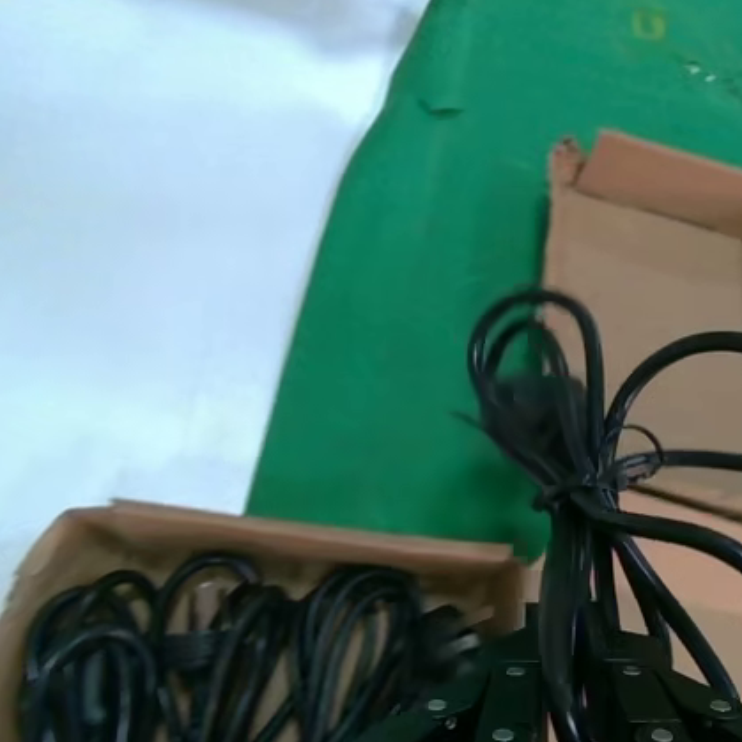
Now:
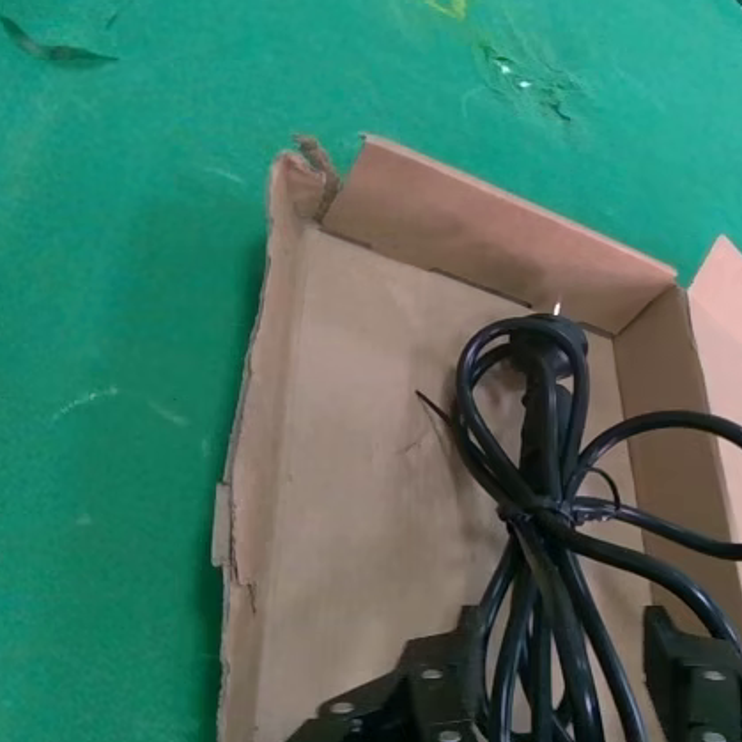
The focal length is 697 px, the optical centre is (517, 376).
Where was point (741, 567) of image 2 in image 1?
out of view
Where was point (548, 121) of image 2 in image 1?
[728, 101]
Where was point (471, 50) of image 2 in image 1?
[668, 61]
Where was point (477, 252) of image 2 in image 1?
[672, 195]
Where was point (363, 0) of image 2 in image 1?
[593, 43]
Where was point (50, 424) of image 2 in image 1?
[456, 293]
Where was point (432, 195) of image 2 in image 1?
[641, 162]
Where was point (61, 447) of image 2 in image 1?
[461, 303]
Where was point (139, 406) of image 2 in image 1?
[492, 286]
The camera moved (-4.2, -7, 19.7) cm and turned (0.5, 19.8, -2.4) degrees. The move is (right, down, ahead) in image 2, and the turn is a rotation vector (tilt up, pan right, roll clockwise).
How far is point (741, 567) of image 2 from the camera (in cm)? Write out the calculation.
Same point in image 1: out of view, so can't triangulate
Depth by eye ≈ 29.4 cm
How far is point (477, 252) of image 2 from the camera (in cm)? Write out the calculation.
Same point in image 1: (672, 195)
Lens distortion: small
Corrected for the turn = (672, 195) rotated by (-0.5, -19.8, 2.4) degrees = (435, 206)
Disparity in y = 206 − 252 = -46 px
Pixels from centre = 206 − 376 = -170 px
Depth = (focal length × move down − pixels from centre × move ahead) / disparity = (697 × (-7) − (-170) × 19.7) / (-46) = (-4879 − (-3349)) / (-46) = -1530 / (-46) = 33.3 cm
